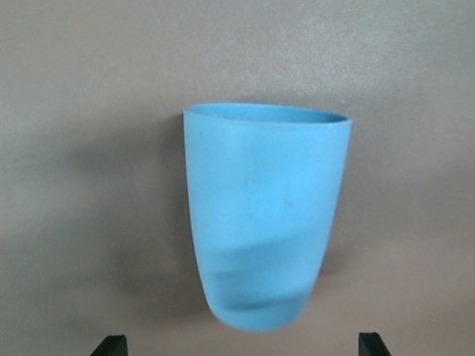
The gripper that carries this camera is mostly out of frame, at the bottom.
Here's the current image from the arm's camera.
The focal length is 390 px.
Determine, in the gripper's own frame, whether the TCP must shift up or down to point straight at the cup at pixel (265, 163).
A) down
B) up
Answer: B
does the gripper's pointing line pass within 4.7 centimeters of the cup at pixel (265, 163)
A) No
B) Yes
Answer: A
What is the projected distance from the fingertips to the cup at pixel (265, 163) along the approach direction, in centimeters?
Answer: 0.5 centimeters.
